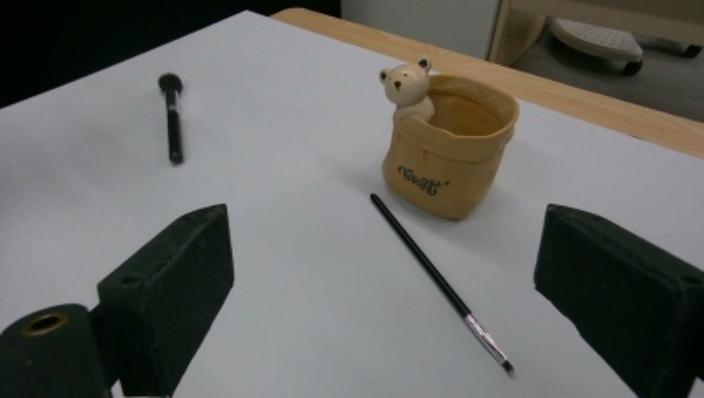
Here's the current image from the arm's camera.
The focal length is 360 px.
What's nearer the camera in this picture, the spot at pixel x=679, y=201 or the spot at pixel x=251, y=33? The spot at pixel x=679, y=201.
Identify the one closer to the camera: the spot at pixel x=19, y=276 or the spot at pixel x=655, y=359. The spot at pixel x=655, y=359.
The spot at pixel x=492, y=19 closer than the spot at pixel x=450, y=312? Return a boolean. False
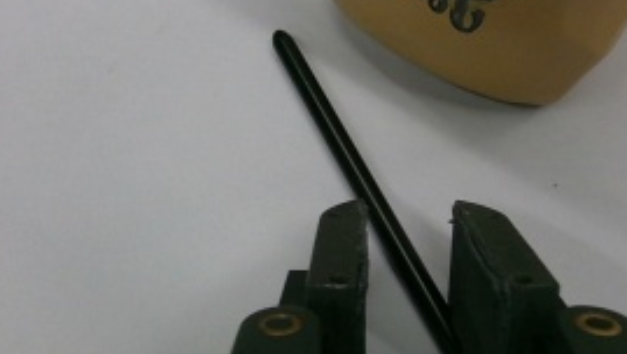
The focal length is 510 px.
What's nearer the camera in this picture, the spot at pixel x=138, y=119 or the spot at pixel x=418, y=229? The spot at pixel x=418, y=229.
